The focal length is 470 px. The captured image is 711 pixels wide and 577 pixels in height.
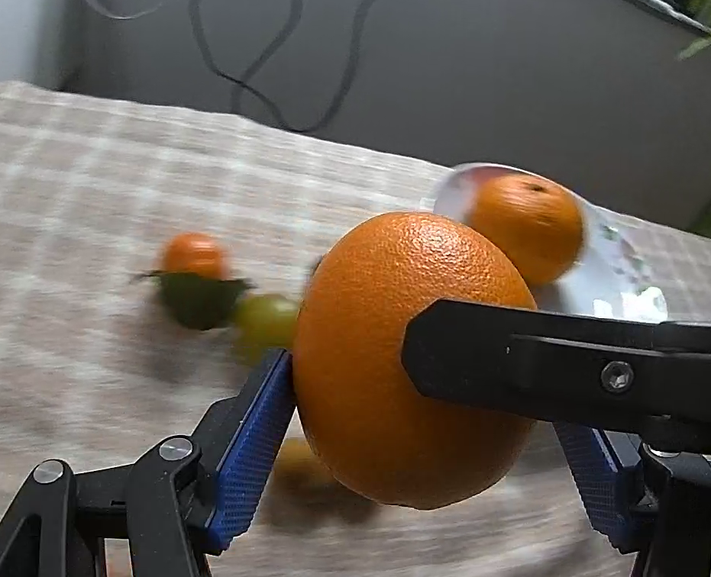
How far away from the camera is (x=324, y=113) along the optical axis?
63.2cm

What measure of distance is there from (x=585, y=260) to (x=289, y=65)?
438 millimetres

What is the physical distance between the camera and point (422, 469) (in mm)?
93

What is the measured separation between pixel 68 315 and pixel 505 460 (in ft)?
0.661

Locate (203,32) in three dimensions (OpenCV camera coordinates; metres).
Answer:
(-0.200, -0.307, 0.500)

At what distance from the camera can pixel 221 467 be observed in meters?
0.078

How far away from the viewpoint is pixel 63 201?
0.235 meters

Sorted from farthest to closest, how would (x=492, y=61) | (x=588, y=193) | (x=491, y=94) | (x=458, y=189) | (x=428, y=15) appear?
(x=588, y=193), (x=491, y=94), (x=492, y=61), (x=428, y=15), (x=458, y=189)

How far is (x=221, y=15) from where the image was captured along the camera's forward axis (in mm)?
485

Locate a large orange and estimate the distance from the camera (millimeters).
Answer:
(363, 362), 98 millimeters

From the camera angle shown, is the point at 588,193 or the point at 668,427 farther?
the point at 588,193

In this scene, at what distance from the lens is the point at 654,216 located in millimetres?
834

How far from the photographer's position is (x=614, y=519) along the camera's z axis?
0.067 m

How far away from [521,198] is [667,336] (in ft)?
0.687

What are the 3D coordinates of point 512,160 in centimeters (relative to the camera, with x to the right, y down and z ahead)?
(25.3, -20.5, 71.0)

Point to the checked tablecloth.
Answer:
(13, 258)

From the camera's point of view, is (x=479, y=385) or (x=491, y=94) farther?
(x=491, y=94)

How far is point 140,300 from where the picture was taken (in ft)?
0.716

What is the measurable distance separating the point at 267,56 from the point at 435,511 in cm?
53.9
